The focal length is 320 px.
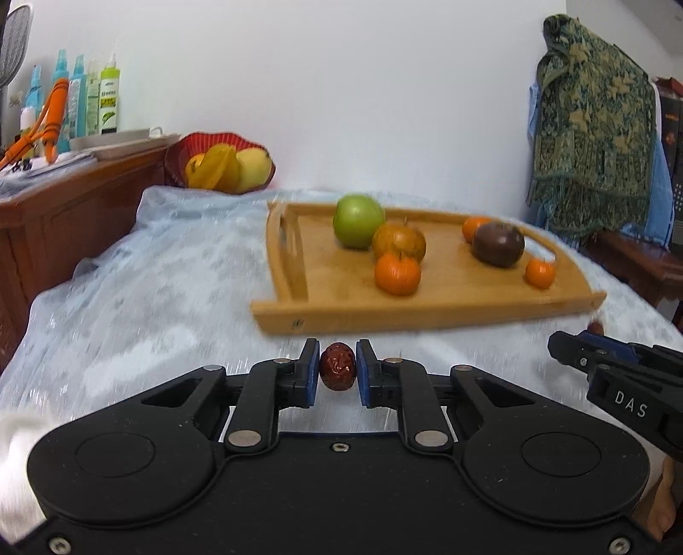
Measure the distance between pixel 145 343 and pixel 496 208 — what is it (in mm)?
903

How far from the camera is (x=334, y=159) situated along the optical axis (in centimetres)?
73.7

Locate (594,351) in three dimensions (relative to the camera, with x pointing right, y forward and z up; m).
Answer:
(0.155, 0.143, -0.050)

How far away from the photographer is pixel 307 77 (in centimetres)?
63.9

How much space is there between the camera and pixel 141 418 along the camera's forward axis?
0.059 meters

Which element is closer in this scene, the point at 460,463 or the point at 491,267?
the point at 460,463

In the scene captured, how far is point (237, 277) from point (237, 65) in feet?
1.939

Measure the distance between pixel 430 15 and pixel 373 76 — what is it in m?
0.240

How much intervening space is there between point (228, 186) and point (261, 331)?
370 mm

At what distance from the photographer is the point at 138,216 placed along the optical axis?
39.8 centimetres

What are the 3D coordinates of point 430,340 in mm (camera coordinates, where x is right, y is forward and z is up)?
(71, 241, -55)

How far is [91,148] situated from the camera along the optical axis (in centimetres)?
37.5

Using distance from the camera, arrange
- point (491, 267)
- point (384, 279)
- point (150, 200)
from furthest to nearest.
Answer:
1. point (150, 200)
2. point (491, 267)
3. point (384, 279)

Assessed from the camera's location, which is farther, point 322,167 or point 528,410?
point 322,167

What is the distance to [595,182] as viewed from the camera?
2.249 feet

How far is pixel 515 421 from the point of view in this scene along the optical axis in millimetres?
60

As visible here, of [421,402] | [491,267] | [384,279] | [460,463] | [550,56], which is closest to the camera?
[460,463]

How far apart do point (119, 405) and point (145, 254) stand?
0.329 metres

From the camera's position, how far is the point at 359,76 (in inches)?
25.63

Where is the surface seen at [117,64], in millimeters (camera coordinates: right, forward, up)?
(-569, 535, 524)

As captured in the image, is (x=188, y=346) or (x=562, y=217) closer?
(x=188, y=346)

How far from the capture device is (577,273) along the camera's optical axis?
315 millimetres

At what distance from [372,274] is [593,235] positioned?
758 millimetres
